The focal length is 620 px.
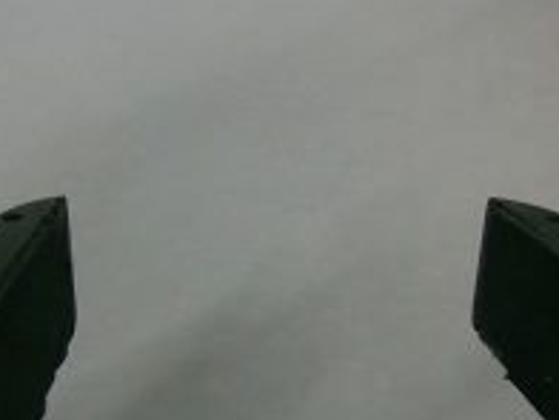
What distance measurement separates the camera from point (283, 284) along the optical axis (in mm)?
142

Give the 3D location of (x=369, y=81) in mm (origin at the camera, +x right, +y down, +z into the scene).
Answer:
(24, -35, 172)

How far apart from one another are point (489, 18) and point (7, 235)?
0.157 meters

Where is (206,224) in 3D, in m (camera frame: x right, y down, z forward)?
(-0.018, 0.003, 0.147)

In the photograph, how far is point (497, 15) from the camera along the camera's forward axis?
0.615 ft

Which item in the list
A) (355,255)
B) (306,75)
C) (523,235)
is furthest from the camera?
(306,75)

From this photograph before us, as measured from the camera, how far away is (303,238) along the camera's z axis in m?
0.148

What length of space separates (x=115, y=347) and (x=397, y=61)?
4.27 inches

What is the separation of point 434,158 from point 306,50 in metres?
0.047

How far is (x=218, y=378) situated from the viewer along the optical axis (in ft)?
0.429

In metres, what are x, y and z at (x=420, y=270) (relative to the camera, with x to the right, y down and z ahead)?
(0.032, 0.014, 0.147)

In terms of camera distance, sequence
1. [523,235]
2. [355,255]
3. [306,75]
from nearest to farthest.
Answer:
1. [523,235]
2. [355,255]
3. [306,75]

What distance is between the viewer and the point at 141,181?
151 millimetres

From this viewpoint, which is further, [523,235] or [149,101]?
[149,101]

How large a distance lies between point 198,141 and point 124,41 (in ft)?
0.132

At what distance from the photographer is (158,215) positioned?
0.147 metres

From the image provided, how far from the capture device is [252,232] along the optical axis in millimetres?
147

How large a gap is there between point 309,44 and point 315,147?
0.115 feet

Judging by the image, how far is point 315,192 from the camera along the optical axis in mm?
154

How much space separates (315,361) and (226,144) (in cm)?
5.9

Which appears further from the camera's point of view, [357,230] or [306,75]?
[306,75]

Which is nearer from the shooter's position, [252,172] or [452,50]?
[252,172]

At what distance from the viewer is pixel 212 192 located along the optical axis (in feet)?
0.496
